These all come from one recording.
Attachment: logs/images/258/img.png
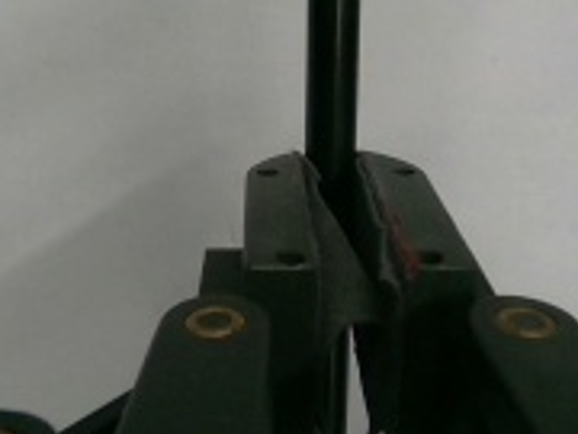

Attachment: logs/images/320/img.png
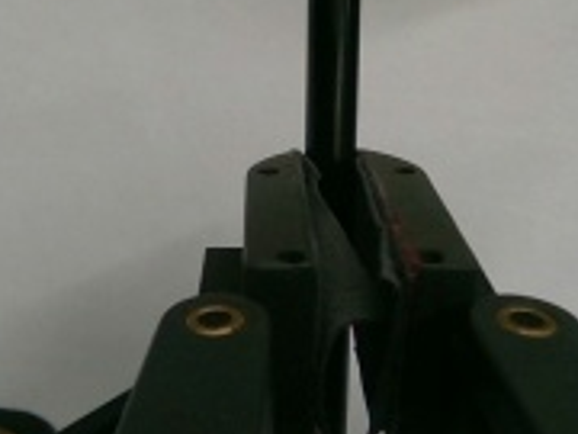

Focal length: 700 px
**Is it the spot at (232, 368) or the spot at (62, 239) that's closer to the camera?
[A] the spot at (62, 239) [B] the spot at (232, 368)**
B

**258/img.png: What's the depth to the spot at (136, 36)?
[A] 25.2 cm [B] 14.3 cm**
B

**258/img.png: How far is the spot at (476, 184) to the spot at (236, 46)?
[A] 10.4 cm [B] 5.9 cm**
B

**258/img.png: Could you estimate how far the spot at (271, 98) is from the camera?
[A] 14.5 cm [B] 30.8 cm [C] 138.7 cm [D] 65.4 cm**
A

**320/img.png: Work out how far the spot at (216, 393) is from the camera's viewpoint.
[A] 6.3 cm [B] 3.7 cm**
A

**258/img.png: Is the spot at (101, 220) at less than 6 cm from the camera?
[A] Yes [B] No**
B

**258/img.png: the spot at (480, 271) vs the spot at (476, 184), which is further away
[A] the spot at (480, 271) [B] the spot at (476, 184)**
B

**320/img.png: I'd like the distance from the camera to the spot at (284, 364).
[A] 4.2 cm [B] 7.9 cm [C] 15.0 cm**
B

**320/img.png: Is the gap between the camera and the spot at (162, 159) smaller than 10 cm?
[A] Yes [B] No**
B

